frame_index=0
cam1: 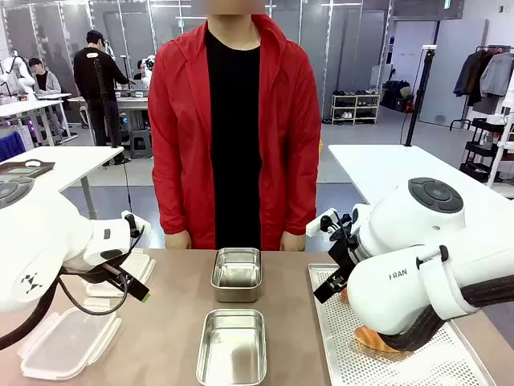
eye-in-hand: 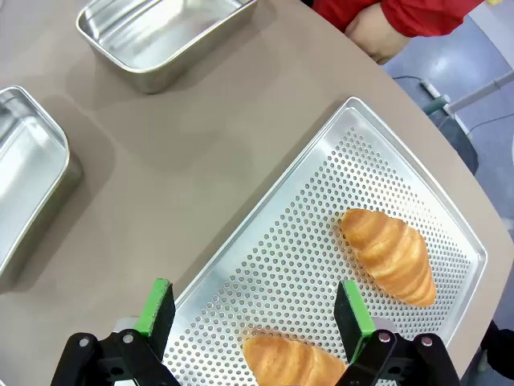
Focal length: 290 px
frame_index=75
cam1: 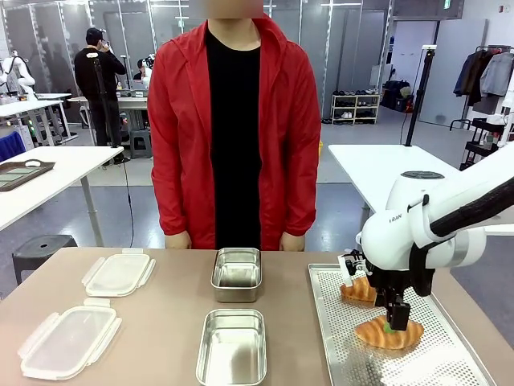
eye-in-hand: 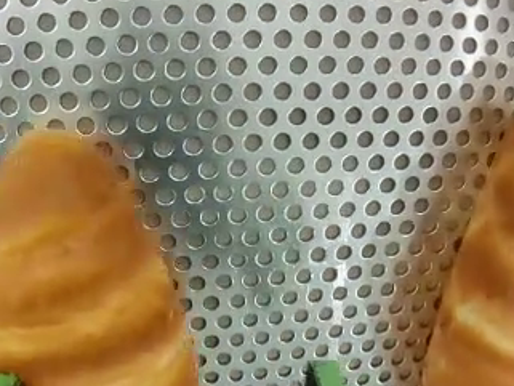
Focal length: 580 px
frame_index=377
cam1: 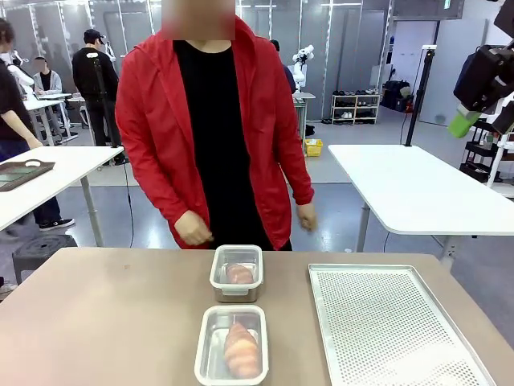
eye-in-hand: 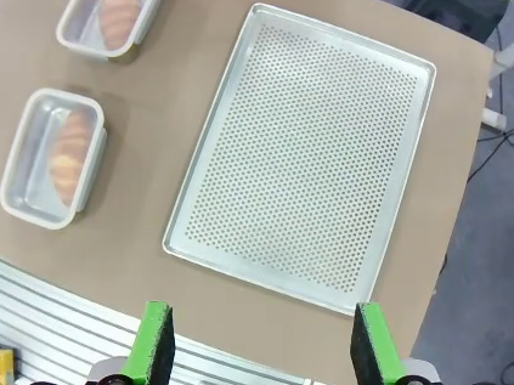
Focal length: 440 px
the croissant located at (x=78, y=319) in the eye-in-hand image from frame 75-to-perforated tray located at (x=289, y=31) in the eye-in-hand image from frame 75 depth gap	28 mm.
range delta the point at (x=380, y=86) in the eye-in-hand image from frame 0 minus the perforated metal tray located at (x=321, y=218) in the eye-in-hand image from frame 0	48 mm.
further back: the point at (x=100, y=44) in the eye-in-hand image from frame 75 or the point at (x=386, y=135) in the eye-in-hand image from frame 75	The point at (x=386, y=135) in the eye-in-hand image from frame 75.
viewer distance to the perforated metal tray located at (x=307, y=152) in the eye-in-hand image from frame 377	636 mm.
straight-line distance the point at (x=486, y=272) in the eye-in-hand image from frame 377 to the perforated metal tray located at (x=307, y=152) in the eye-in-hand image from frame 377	1228 mm.
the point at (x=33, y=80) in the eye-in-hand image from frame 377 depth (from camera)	652 mm.
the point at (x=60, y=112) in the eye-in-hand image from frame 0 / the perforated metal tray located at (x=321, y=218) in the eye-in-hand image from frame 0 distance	293 mm.
